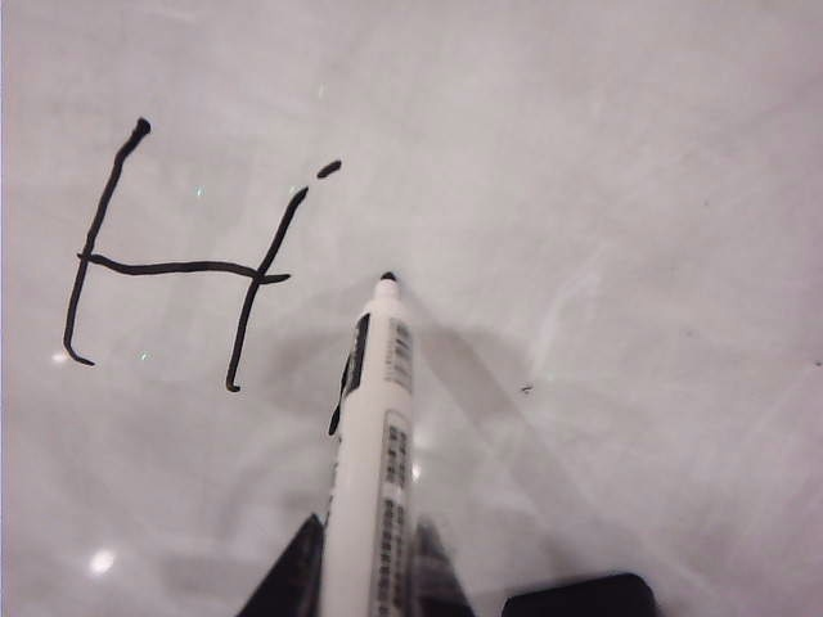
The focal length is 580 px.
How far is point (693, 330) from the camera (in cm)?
15.8
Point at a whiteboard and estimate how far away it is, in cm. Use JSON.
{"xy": [617, 193], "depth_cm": 15.1}
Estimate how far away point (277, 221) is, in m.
0.172
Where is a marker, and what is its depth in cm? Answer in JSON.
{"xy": [379, 438], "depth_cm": 10.8}
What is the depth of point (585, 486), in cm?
18.0
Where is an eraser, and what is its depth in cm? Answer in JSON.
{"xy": [579, 598], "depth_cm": 18.5}
